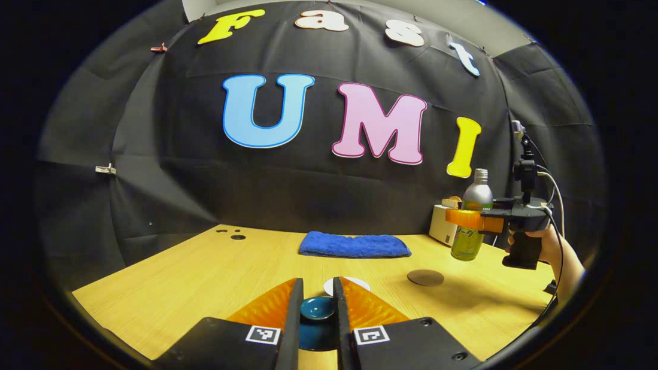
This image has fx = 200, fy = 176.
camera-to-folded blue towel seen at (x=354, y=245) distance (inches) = 22.8
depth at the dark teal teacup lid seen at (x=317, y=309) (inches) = 4.0
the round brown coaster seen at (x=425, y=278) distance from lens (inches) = 14.8
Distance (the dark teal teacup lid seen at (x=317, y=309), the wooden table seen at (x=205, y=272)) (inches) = 14.0
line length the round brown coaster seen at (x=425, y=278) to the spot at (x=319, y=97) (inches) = 28.5
